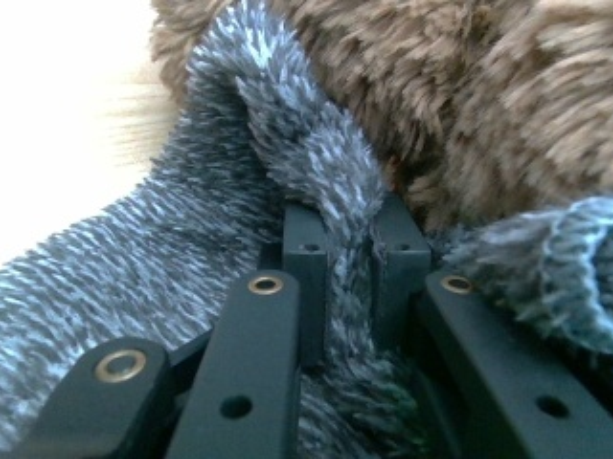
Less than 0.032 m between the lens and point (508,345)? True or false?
False.
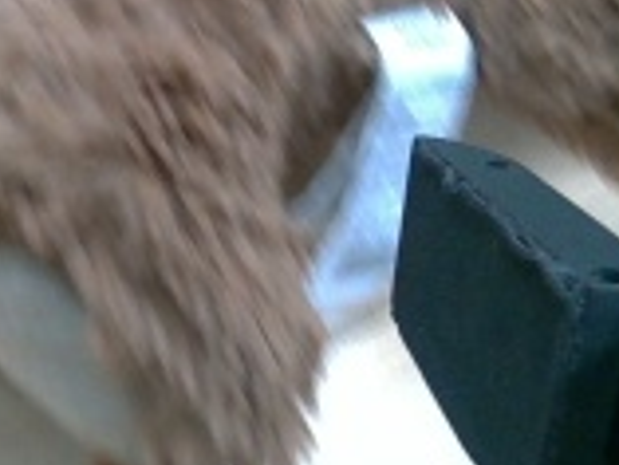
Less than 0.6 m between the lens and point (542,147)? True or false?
True.
